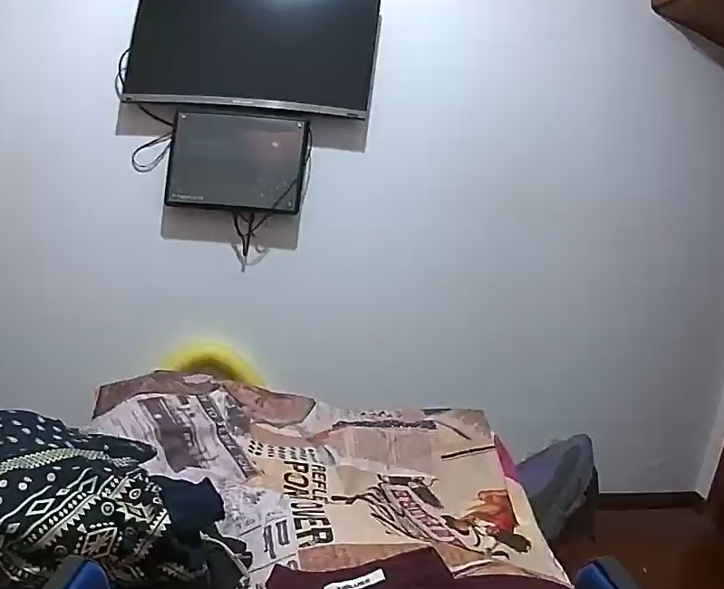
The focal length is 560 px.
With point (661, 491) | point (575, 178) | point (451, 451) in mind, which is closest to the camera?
point (451, 451)

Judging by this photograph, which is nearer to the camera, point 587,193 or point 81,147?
point 81,147

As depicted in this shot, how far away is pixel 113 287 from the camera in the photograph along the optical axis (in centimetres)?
160.3

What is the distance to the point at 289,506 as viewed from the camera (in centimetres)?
65.8

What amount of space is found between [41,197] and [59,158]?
136 mm

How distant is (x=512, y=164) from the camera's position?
1760 mm

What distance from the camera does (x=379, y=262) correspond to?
1731 mm

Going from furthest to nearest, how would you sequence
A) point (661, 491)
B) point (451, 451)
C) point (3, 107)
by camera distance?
1. point (661, 491)
2. point (3, 107)
3. point (451, 451)

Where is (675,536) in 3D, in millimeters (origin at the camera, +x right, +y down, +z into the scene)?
(1254, 885, 1780)

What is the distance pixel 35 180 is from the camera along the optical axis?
4.971 ft

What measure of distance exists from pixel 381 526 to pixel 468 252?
1234 millimetres

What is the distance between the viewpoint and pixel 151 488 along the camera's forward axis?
1.452 feet

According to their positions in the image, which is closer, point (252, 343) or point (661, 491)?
point (252, 343)

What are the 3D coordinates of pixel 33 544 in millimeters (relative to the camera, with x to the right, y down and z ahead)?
(-264, 188, 354)

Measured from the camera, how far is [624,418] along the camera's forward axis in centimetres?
196.2

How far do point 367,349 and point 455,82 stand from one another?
917 millimetres

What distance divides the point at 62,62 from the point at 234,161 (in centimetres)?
68.9

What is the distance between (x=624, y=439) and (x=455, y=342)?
0.85 meters

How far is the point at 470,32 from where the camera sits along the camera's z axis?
1.69m

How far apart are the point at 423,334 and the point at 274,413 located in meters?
0.88

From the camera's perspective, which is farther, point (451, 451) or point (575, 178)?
point (575, 178)

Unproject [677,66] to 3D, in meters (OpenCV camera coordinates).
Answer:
(1.229, -0.964, 1.827)

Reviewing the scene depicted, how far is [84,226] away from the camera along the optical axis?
5.132 ft
